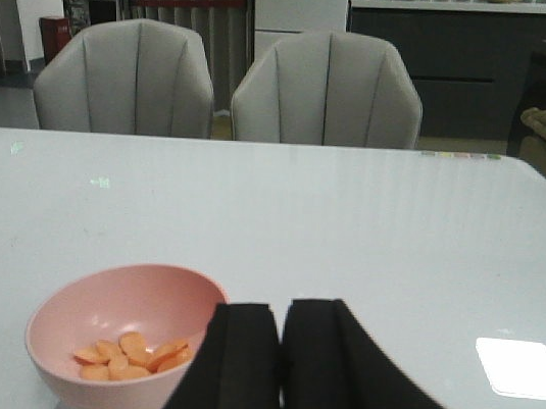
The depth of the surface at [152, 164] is 31.5 inches.
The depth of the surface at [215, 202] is 26.3 inches.
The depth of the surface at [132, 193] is 27.1 inches.
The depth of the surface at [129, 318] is 15.6 inches.
